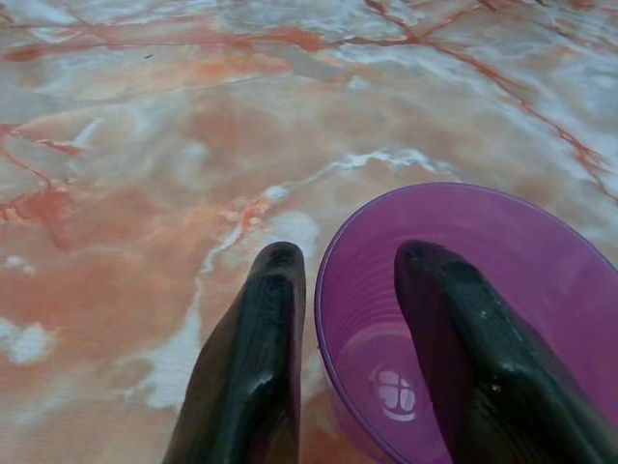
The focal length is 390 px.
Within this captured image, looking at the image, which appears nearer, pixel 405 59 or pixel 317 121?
pixel 317 121

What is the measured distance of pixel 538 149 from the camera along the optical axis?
266mm

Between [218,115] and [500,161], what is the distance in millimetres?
191

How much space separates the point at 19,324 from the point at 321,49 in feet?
0.99

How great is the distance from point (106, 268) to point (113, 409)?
66 millimetres

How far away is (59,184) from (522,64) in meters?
0.39

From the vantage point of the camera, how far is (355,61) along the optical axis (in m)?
0.33

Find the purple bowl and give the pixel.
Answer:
(502, 291)

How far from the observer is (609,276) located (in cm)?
10.9

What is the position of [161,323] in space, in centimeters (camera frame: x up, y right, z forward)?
(-4.0, -6.1, 16.4)

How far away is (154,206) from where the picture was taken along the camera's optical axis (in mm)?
208

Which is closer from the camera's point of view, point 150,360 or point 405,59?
point 150,360

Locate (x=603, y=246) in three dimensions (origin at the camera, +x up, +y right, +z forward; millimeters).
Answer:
(-10, 161, 209)

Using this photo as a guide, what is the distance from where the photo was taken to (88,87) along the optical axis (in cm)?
28.2

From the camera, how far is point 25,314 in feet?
0.54

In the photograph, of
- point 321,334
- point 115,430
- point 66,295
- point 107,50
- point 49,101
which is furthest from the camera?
point 107,50

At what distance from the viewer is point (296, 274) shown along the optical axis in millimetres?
82

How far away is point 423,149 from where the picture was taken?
25.6 cm
